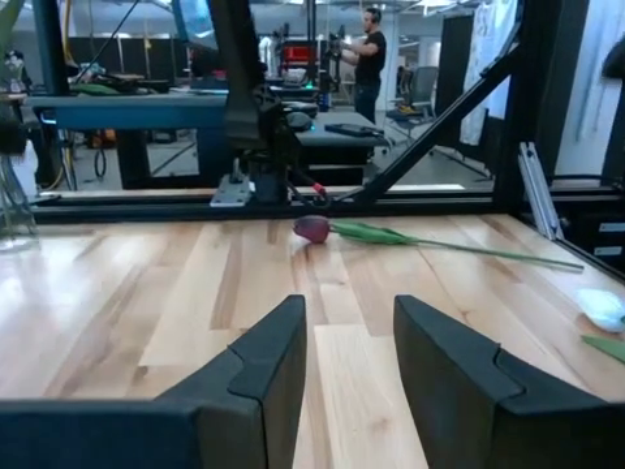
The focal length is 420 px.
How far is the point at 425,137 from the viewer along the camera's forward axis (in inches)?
23.80

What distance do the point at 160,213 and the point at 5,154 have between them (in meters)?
0.326

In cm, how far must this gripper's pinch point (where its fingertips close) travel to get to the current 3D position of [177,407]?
7.8

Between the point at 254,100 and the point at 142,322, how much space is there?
309 mm

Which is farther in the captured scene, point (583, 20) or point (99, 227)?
point (583, 20)

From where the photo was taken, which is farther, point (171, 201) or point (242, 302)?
point (171, 201)

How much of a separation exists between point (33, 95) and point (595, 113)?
3722mm

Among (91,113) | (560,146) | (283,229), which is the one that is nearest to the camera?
(283,229)

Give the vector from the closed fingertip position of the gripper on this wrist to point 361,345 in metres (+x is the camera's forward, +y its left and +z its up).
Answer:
(0.219, -0.028, -0.067)

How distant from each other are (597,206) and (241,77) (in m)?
0.549

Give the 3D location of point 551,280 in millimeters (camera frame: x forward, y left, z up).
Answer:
(430, -246, -48)

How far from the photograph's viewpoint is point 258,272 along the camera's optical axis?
0.448 m

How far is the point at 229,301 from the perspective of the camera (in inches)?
15.43

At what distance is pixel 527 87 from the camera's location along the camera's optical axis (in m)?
0.567

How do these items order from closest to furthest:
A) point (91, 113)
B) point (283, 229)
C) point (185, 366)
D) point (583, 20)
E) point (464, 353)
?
point (464, 353) < point (185, 366) < point (283, 229) < point (91, 113) < point (583, 20)

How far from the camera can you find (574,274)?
447 millimetres

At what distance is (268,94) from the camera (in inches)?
21.98

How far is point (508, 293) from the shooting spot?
0.407 metres

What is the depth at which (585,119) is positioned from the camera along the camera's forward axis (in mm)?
3318

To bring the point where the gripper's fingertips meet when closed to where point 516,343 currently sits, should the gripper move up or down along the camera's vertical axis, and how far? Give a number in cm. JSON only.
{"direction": "down", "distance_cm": 6.6}

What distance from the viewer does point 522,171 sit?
23.33 inches

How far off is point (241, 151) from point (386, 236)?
237mm

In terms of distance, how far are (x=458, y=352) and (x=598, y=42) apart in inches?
156.56

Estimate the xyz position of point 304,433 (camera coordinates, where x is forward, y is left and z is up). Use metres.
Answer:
(0.246, 0.005, -0.117)

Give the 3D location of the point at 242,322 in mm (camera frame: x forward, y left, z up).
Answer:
(359, 59, -75)

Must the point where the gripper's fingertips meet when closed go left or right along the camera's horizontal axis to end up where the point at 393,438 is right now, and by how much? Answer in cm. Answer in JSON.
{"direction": "right", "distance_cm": 3.7}

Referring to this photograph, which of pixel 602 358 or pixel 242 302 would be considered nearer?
pixel 602 358
